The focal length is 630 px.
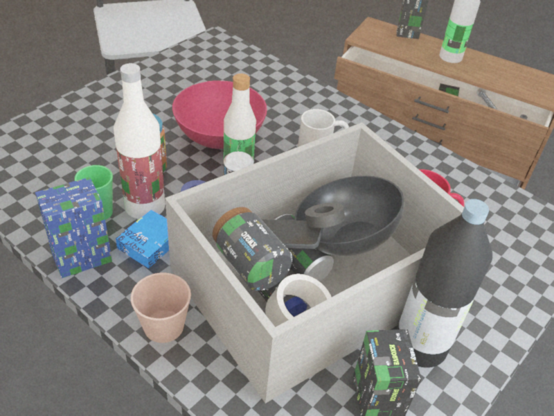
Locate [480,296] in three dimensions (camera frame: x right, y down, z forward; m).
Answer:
(0.357, 0.155, 1.098)

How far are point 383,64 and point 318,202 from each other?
1578mm

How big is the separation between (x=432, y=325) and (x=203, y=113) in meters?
0.727

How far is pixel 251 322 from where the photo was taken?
0.851 metres

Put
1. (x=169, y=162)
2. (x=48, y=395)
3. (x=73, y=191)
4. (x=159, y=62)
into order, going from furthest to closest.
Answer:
(x=48, y=395), (x=159, y=62), (x=169, y=162), (x=73, y=191)

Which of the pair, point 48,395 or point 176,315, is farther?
point 48,395

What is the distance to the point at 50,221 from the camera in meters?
0.968

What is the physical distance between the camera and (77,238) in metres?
1.019

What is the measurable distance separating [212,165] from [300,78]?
39.3cm

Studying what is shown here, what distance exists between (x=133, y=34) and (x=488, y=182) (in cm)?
175.6

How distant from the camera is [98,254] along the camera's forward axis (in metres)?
1.067

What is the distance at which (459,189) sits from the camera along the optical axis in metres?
1.296

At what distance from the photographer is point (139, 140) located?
41.11 inches

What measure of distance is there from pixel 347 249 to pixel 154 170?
37.2 centimetres

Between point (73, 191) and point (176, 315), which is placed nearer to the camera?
point (176, 315)

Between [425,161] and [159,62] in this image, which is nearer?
[425,161]

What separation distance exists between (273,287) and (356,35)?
170.9cm

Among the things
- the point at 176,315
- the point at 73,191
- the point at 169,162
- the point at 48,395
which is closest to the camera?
the point at 176,315

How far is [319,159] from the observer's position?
1127 millimetres

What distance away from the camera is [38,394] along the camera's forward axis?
191.6 centimetres

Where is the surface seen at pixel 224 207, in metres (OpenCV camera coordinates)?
(-0.089, -0.001, 1.055)

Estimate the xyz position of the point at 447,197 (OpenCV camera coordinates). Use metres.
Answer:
(0.278, -0.017, 1.022)

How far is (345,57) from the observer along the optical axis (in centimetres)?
244.4
